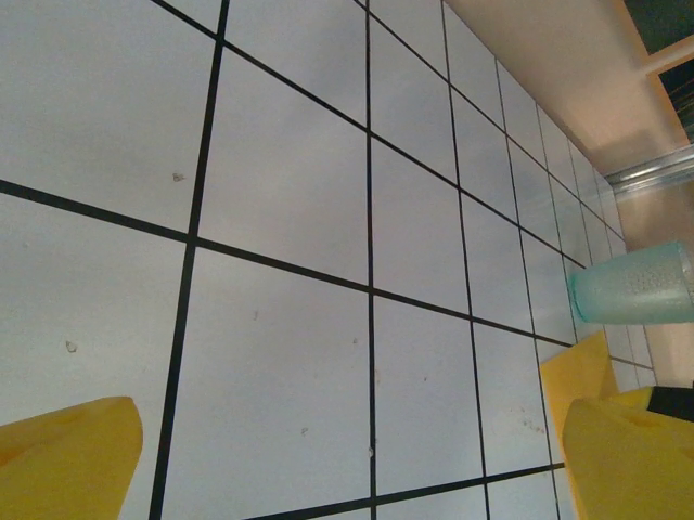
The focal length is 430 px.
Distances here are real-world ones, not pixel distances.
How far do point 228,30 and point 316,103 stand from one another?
0.182ft

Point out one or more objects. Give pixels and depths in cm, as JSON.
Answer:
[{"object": "sheet", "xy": [580, 367], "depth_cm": 41.3}]

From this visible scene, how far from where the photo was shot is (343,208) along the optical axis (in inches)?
8.94

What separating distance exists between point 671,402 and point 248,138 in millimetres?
332

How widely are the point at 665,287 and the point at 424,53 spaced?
29.2 cm

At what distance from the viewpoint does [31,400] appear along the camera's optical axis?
0.387ft

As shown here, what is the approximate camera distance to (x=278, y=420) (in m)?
0.170

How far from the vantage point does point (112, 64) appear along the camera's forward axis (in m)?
0.157

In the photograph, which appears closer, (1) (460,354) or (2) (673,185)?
(1) (460,354)

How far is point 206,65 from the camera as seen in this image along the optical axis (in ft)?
0.615

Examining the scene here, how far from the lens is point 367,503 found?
0.628 ft

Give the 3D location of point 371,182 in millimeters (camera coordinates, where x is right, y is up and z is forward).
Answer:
(15, 47, 250)

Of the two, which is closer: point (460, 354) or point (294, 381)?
point (294, 381)

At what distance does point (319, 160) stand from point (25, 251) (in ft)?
0.448

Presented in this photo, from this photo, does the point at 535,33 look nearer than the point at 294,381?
No

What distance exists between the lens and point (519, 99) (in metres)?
0.477

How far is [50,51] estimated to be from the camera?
0.470 feet

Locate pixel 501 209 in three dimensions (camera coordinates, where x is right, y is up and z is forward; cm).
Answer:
(13.5, 4.6, 37.0)
